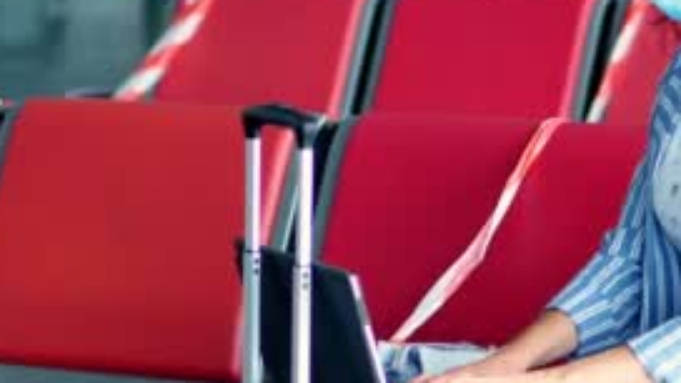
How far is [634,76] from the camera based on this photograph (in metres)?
7.05

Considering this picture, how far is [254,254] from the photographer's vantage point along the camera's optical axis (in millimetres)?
3787

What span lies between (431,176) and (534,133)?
196 mm

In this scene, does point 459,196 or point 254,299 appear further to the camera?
point 459,196

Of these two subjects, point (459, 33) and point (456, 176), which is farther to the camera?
point (459, 33)

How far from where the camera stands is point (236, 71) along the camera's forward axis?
742 cm

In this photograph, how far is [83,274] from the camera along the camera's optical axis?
4.93 meters

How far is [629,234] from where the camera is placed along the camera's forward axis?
4.02m

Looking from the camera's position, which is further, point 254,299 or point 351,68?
point 351,68

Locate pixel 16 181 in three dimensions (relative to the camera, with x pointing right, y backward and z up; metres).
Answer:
(-0.56, -5.05, 0.02)

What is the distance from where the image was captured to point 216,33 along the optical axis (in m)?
7.54

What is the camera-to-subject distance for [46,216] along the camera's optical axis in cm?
500

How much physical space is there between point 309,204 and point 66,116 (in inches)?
60.4

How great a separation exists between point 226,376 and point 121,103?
22.7 inches

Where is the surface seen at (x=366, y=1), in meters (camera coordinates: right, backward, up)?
(0.07, -7.29, 0.47)

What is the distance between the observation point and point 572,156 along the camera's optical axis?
4.55 meters

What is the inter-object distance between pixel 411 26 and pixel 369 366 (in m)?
3.65

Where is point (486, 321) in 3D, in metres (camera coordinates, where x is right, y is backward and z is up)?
(0.23, -4.56, -0.20)

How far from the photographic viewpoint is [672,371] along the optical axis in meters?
3.68

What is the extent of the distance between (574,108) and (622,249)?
2.92 meters

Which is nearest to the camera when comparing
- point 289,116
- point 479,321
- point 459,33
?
point 289,116

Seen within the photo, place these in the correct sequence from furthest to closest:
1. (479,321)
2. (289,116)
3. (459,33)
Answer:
(459,33) → (479,321) → (289,116)

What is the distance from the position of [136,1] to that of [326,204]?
42.2 ft
